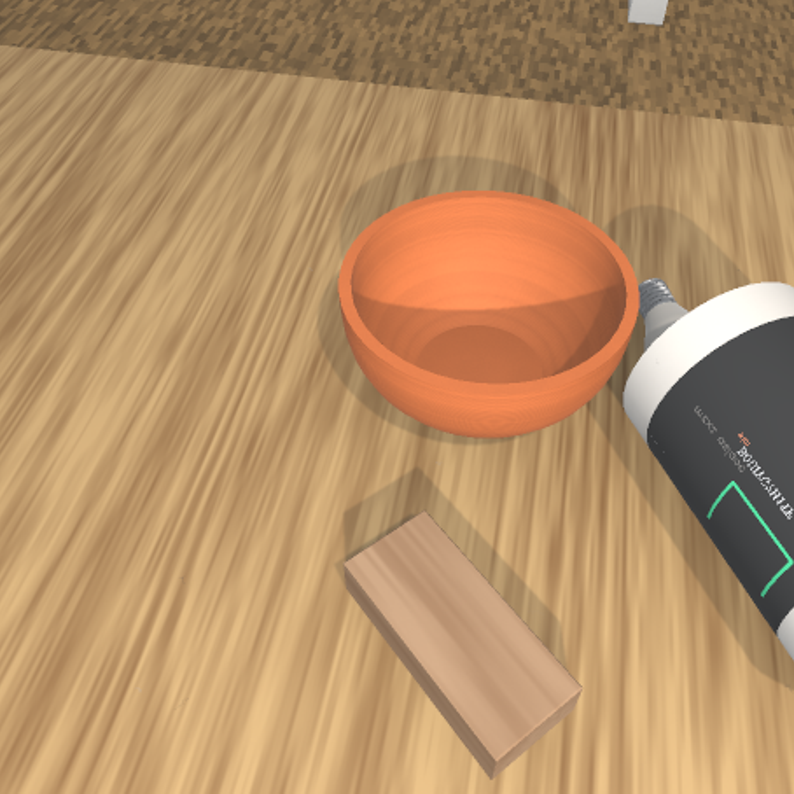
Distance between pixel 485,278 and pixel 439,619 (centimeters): 14 cm
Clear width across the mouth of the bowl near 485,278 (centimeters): 9 cm
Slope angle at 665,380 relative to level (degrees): 64 degrees
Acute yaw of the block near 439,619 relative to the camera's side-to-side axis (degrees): 54 degrees
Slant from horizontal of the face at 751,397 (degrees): 35 degrees
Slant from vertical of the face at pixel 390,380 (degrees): 4 degrees
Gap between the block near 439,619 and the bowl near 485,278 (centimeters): 3 cm
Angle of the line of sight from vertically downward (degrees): 40 degrees
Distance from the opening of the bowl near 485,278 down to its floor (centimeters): 4 cm
